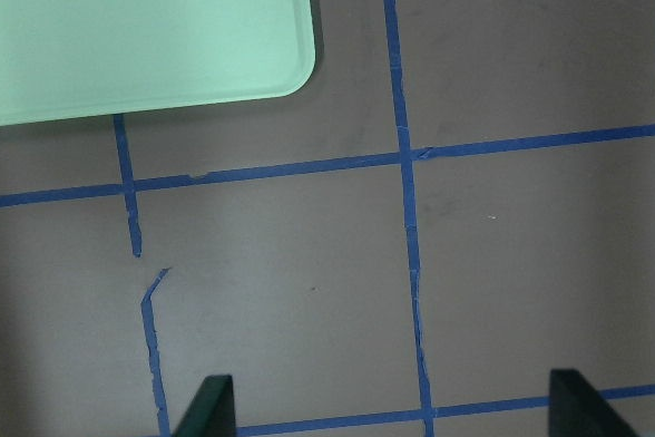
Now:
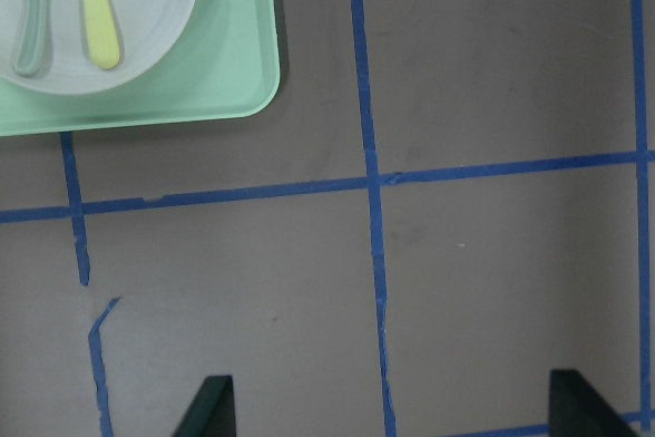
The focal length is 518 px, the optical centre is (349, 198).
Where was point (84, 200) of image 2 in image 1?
[135, 177]
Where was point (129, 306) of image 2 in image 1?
[178, 276]
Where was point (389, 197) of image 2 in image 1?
[421, 172]
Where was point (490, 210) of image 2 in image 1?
[521, 183]
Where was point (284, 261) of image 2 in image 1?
[321, 234]
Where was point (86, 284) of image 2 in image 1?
[138, 256]
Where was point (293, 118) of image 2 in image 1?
[328, 97]
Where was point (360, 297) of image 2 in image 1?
[394, 268]
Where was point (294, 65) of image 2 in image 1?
[328, 46]
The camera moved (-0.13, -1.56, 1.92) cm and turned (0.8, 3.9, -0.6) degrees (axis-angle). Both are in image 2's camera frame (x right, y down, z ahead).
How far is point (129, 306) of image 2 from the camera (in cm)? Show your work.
In image 1: (178, 276)
Lens distortion: small
With the camera's turn undone = (178, 276) rotated by (-0.8, -3.9, 0.6) degrees = (137, 283)
Disparity in y = 283 - 306 = -23 px
Pixels from centre = 283 - 198 = 85 px
Depth = (focal length * move down - pixels from centre * move ahead) / disparity = (518 * (-1.56) - 85 * 1.92) / (-23) = (-808.08 - 163.2) / (-23) = -971.28 / (-23) = 42.2 cm
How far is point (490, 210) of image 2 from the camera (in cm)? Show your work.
In image 1: (521, 183)
Lens distortion: small
With the camera's turn undone = (521, 183) rotated by (-0.8, -3.9, 0.6) degrees = (483, 192)
Disparity in y = 192 - 210 = -18 px
Pixels from centre = 192 - 198 = -6 px
Depth = (focal length * move down - pixels from centre * move ahead) / disparity = (518 * (-1.56) - (-6) * 1.92) / (-18) = (-808.08 - (-11.52)) / (-18) = -796.56 / (-18) = 44.3 cm
